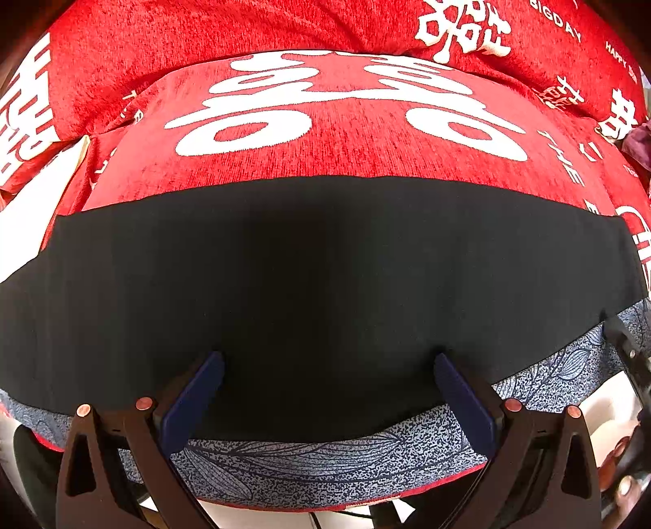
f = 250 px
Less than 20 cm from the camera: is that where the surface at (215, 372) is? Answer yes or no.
Yes

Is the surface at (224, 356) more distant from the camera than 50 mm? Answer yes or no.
Yes

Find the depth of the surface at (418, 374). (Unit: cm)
10.2 cm.

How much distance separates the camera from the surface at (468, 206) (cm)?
That's 11.8 cm.

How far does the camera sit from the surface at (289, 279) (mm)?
That's 108 mm.

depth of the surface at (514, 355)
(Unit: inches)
4.1 in.

